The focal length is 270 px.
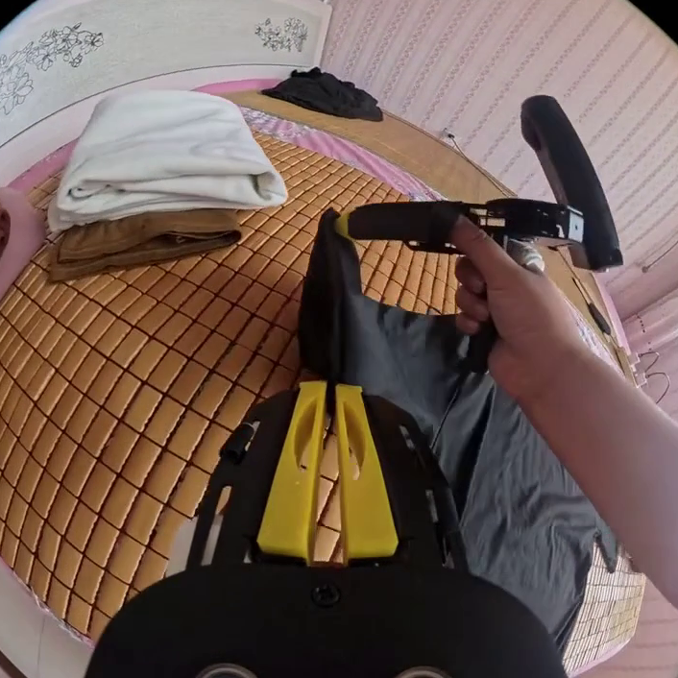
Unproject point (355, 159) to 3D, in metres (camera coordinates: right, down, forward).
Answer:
(0.041, -0.435, 0.584)

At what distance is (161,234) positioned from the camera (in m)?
0.266

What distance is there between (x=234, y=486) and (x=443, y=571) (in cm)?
6.0

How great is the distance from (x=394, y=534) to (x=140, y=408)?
22.7cm

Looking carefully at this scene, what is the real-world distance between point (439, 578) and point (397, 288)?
0.323 metres

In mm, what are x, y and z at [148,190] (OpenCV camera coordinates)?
(-199, -167, 225)

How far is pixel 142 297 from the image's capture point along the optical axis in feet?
0.786

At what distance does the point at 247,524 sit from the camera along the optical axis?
0.184ft

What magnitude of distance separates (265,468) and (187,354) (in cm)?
19.7

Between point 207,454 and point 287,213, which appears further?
point 287,213

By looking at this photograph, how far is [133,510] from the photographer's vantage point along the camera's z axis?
5.66 inches

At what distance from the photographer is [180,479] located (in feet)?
0.564

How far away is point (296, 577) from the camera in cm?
4.1

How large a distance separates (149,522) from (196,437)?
8.2 centimetres

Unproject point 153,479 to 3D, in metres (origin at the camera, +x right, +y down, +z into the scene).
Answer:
(-0.149, 0.106, 0.163)

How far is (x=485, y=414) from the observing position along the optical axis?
31.7 cm

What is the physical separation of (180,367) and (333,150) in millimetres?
616

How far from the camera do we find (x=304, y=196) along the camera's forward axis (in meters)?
0.417

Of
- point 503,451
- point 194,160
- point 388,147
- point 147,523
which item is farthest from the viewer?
point 388,147

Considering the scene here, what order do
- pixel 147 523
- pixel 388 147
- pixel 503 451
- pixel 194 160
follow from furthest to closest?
pixel 388 147 → pixel 503 451 → pixel 194 160 → pixel 147 523

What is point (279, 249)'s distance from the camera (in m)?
0.336

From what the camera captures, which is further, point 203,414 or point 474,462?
point 474,462
